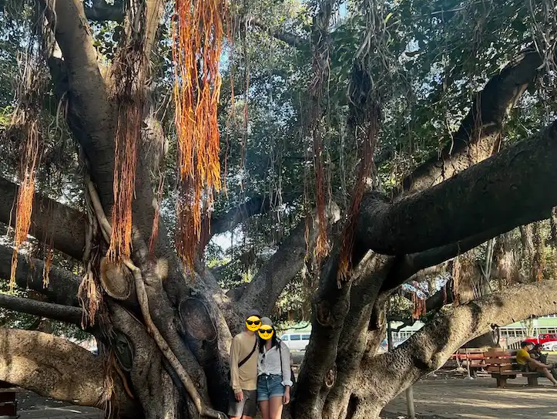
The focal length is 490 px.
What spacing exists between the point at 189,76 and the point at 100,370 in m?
3.28

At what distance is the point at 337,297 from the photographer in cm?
402

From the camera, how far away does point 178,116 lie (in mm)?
2091

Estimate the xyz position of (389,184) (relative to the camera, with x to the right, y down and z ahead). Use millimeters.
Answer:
(1359, -301, 6086)

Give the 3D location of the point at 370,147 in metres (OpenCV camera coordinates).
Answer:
(0.60, -0.40, 3.25)

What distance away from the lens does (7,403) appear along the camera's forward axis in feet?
15.8

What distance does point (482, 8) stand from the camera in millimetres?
4368

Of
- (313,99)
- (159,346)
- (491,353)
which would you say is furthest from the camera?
(491,353)

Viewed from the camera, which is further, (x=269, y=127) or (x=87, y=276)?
(x=269, y=127)

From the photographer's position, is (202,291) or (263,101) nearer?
(202,291)

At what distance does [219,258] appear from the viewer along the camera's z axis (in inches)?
408

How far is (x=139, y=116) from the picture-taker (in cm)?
298

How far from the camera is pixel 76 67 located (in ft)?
11.1

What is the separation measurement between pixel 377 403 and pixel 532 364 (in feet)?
21.3

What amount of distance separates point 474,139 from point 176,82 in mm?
2966

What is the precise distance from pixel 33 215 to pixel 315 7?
280cm

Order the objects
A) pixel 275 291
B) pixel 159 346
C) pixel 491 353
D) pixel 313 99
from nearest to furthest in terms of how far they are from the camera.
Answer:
1. pixel 313 99
2. pixel 159 346
3. pixel 275 291
4. pixel 491 353

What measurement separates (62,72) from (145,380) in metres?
2.63

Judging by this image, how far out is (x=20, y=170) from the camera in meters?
3.39

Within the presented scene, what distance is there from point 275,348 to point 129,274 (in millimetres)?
1376

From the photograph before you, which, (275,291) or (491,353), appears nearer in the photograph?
(275,291)

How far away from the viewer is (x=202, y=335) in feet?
14.8

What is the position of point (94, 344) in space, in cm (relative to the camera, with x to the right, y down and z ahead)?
(-899, 658, 2328)
